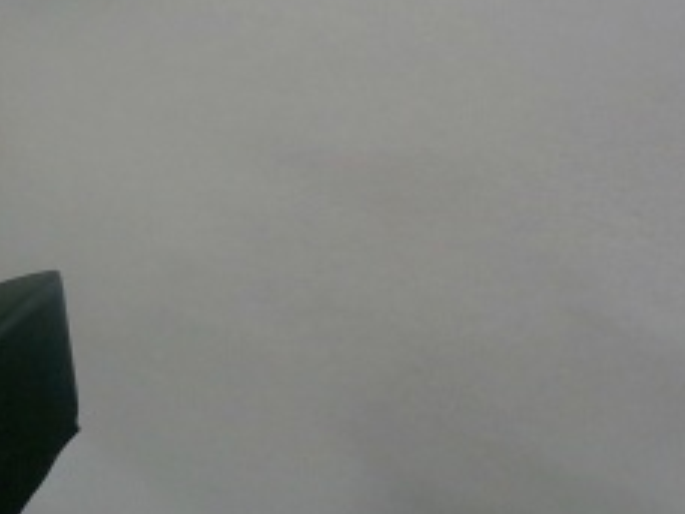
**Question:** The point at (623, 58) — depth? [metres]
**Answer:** The depth is 0.22 m.

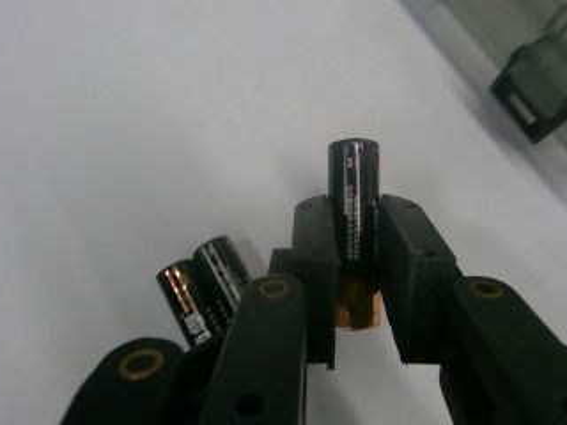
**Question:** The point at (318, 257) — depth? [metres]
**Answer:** The depth is 0.08 m.

